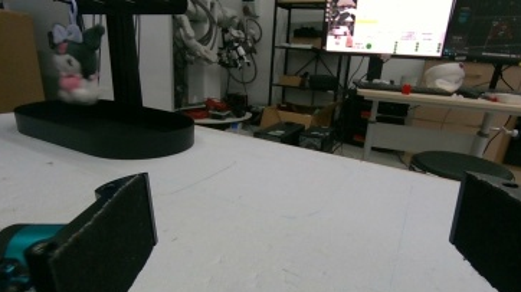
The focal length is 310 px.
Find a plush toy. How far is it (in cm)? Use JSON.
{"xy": [76, 45], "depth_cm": 47.7}
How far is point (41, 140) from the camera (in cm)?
42.4
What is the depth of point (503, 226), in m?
0.07
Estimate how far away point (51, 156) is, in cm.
37.1
